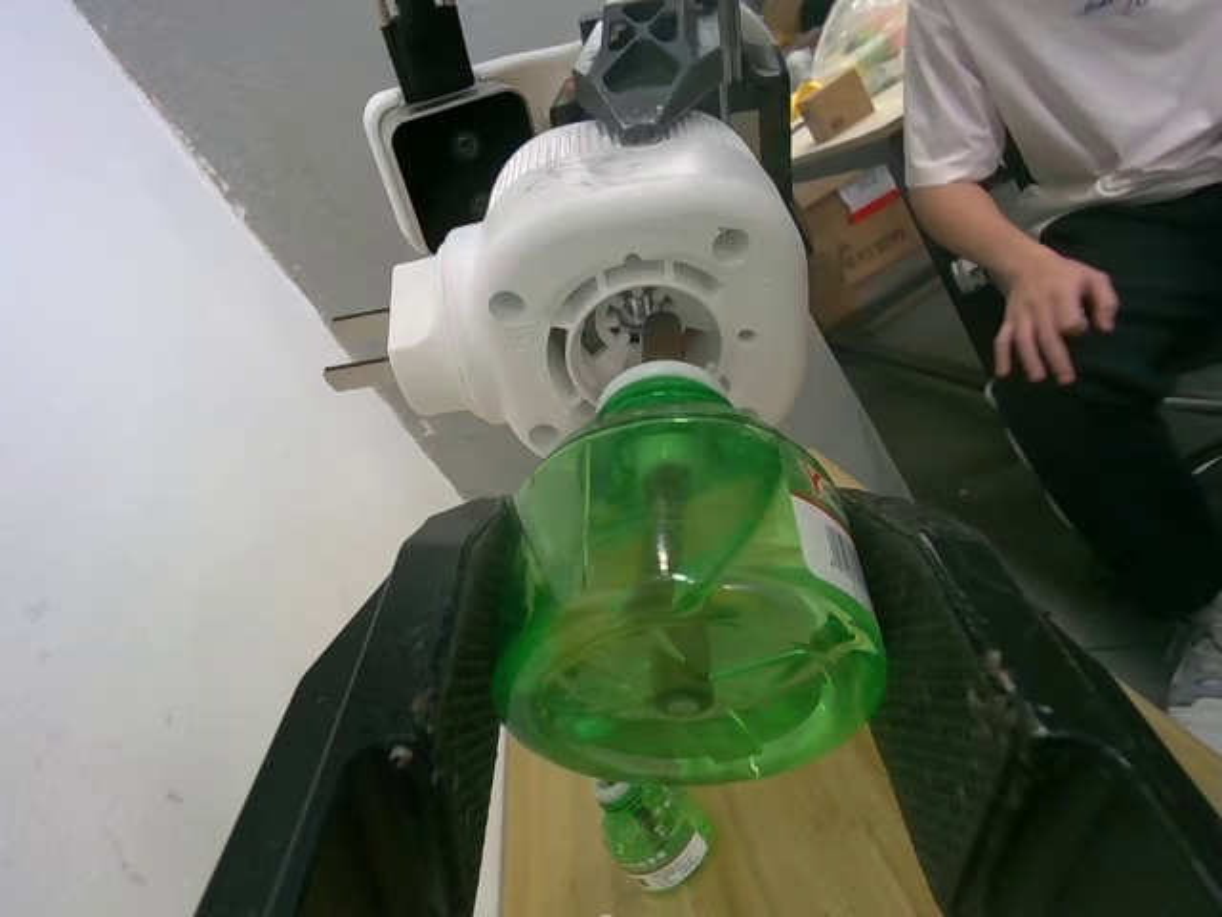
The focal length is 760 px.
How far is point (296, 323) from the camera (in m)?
0.653
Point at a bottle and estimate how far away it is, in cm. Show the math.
Location: (694, 640)
Edges: (513, 557), (868, 595)
Apparent size = √((868 − 513)² + (595 − 557)²) = 357 px
Actual size ≈ 3.8 cm
Depth = focal length × actual size ÷ apparent size = 760 × 3.8 ÷ 357 = 8.1 cm
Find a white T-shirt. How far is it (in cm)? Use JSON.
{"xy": [1104, 86], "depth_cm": 84.5}
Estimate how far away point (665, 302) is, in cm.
12.2
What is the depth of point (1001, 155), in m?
0.914
